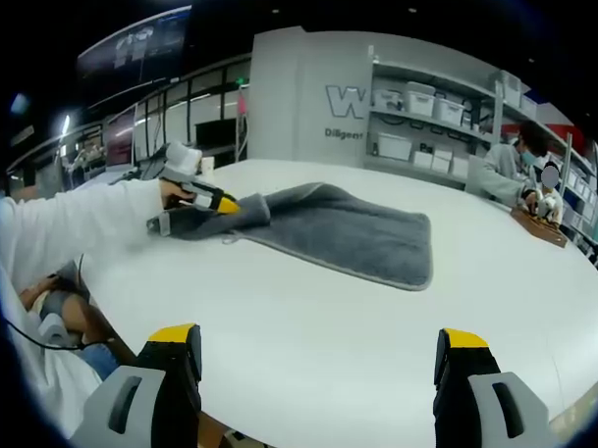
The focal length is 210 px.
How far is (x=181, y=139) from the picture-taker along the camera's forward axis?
3.89 meters

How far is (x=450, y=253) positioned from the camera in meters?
0.36

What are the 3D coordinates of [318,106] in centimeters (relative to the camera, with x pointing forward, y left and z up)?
(249.4, -24.0, 160.6)

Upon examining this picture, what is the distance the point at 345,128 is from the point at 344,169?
1.78m

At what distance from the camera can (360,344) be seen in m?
0.20

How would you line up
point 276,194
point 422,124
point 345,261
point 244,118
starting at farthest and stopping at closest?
point 244,118 > point 422,124 > point 276,194 > point 345,261

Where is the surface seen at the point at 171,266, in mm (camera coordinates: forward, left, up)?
(313, 227, -70)

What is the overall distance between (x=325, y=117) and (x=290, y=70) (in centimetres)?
87.2

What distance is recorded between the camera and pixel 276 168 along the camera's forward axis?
1.04 m

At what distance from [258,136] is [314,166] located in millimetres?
2025

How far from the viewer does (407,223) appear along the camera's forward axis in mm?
467

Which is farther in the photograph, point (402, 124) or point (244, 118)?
point (244, 118)

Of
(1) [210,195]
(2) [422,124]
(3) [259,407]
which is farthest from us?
(2) [422,124]

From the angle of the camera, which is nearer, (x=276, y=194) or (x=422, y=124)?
(x=276, y=194)

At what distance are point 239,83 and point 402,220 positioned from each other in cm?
387.1

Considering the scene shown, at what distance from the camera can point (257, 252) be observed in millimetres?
360

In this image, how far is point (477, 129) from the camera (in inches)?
61.70

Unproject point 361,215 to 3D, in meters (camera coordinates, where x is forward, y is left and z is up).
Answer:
(0.500, -0.155, 0.023)

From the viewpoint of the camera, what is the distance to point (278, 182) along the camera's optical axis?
0.78 metres

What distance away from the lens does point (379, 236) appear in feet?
1.33

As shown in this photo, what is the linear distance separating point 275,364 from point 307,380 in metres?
0.04

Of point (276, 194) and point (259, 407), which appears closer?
point (259, 407)

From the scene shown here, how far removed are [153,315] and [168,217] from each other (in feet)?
0.83
